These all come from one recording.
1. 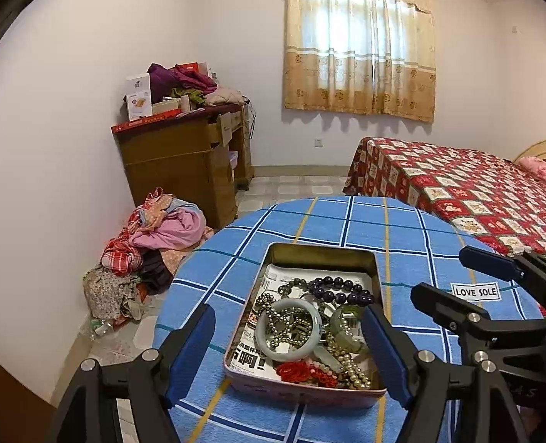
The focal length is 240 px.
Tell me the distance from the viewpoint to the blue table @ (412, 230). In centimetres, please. Depth: 40.2cm.
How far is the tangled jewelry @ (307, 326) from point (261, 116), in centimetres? Looks like 219.5cm.
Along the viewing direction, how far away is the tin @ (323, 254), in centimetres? The tin @ (323, 254) sits about 32.4cm away.
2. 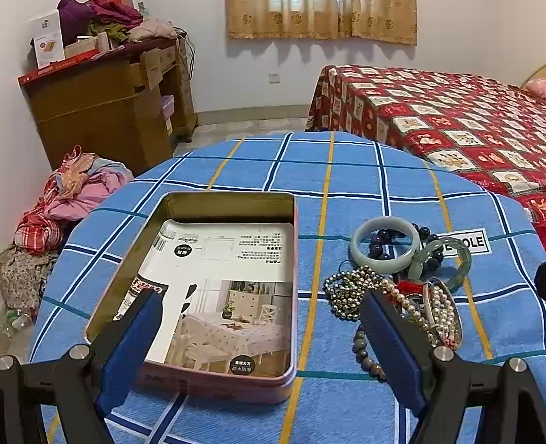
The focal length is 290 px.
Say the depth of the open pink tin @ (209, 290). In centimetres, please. 26.1cm, roughly.
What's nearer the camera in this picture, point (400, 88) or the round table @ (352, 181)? The round table @ (352, 181), it seems.
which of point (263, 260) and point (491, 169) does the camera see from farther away The more distant is point (491, 169).
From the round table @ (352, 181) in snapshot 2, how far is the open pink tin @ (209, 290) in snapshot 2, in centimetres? About 24.1cm apart.
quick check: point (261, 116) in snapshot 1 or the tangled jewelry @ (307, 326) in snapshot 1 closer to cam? The tangled jewelry @ (307, 326) in snapshot 1 is closest.
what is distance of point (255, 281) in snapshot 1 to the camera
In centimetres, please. Its depth is about 26.7cm.
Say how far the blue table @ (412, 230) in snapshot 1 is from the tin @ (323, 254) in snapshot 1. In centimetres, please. That's roughly 21.5cm.
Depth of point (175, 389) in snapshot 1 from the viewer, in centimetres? 6.1cm, roughly.
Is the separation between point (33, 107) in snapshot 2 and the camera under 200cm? yes
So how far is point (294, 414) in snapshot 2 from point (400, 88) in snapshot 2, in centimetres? They're about 104.9cm apart.
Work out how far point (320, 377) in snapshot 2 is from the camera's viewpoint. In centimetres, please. About 19.4cm.
